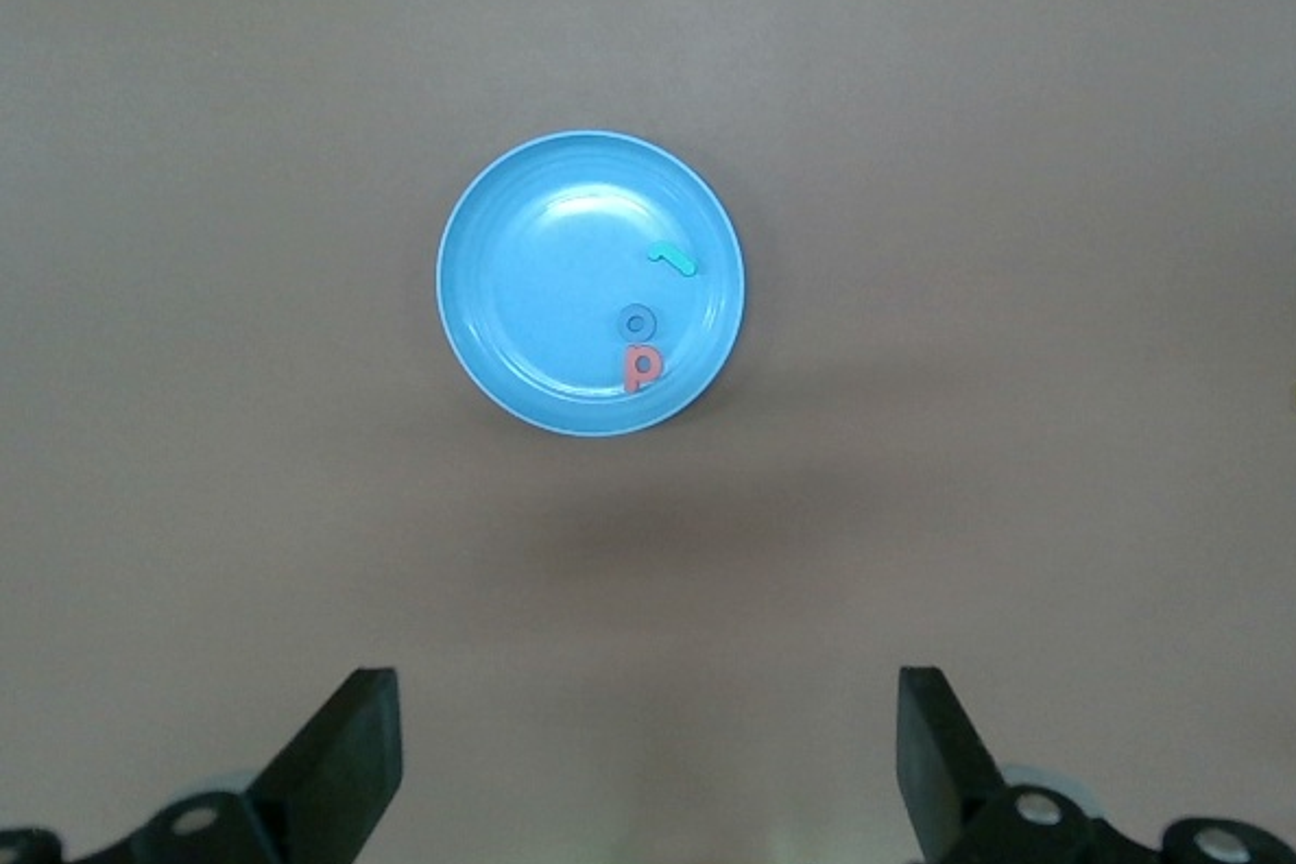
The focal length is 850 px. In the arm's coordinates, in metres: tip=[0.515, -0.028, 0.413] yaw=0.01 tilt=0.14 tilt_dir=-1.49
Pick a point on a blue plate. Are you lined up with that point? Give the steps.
Blue plate: at (590, 262)
Spot straight below the gripper: (682, 316)
Offset right in the picture ≈ -0.060 m
Offset up in the picture ≈ 0.037 m
Picture right, in the arm's axes = (cos(yaw), sin(yaw)) = (cos(0.01), sin(0.01)) = (1.000, 0.010)
Picture up, in the arm's axes = (-sin(yaw), cos(yaw)) = (-0.010, 1.000)
Move = offset right × picture right + offset up × picture up = -0.060 × (1.000, 0.010) + 0.037 × (-0.010, 1.000) = (-0.060, 0.036) m
Goal = tip + move = (0.515, -0.028) + (-0.060, 0.036) = (0.455, 0.008) m
Length of the move = √((-0.060)² + 0.036²) = 0.070 m
Lined up (within 0.02 m)? 0.070 ≥ 0.02, so no
